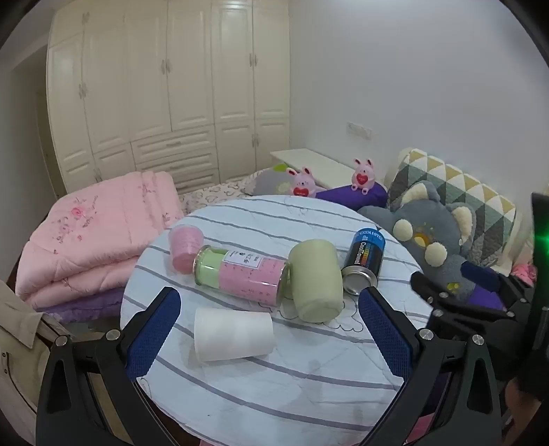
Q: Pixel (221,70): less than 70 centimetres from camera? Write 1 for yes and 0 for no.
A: 0
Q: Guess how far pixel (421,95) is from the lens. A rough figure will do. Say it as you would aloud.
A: eighty-two centimetres
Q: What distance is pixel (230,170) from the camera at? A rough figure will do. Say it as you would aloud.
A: two hundred eight centimetres
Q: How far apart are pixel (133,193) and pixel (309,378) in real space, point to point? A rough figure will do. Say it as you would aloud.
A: one hundred twenty-one centimetres
